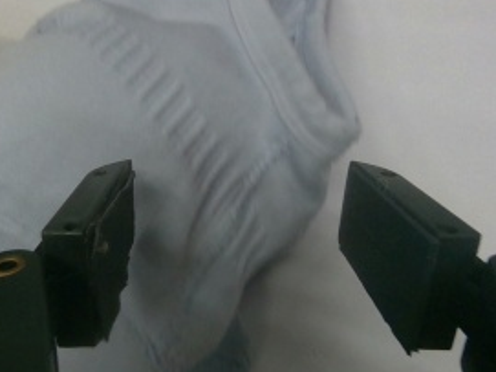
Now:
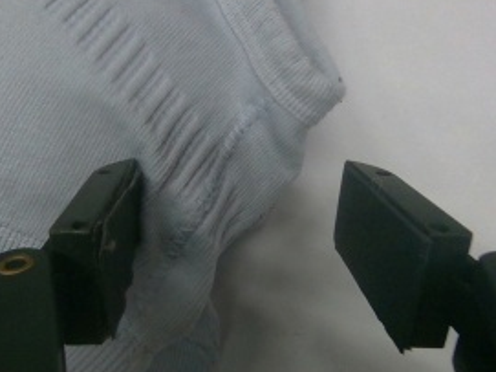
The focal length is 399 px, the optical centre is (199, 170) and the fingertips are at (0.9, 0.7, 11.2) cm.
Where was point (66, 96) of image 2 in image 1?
[114, 131]
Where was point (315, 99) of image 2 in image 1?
[332, 139]
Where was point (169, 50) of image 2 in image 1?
[204, 94]
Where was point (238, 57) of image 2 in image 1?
[265, 101]
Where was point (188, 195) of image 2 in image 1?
[215, 222]
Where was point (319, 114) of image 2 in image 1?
[337, 151]
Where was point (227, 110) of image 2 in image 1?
[254, 148]
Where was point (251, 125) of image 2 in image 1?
[275, 162]
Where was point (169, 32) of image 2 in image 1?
[205, 78]
